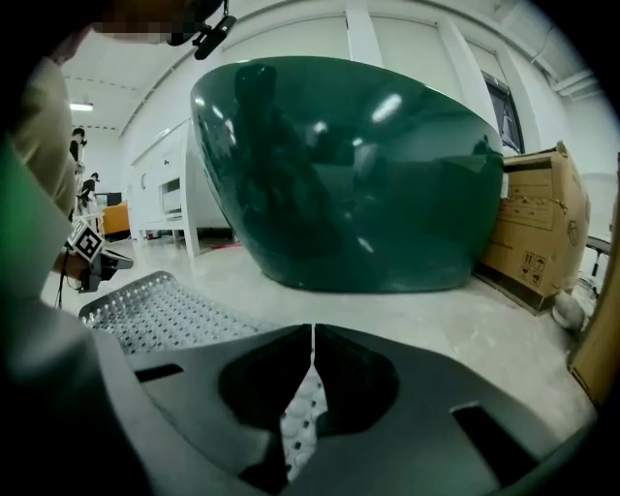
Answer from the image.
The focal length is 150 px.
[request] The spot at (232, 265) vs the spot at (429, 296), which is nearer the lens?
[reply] the spot at (429, 296)
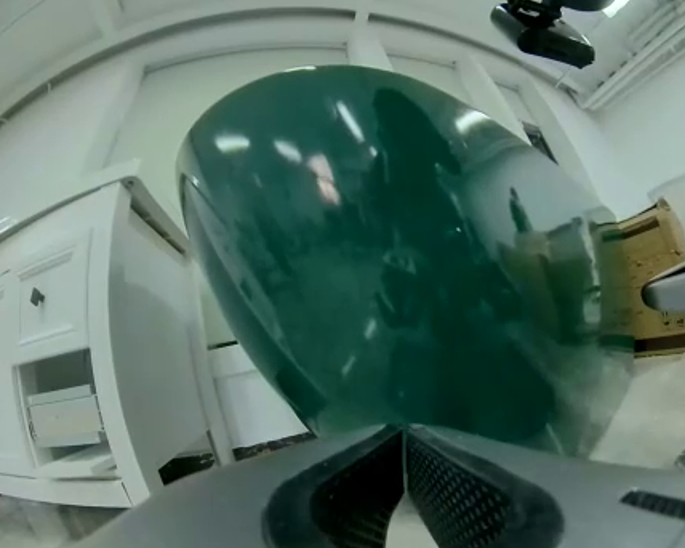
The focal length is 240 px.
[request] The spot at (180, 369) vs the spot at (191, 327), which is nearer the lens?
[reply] the spot at (180, 369)
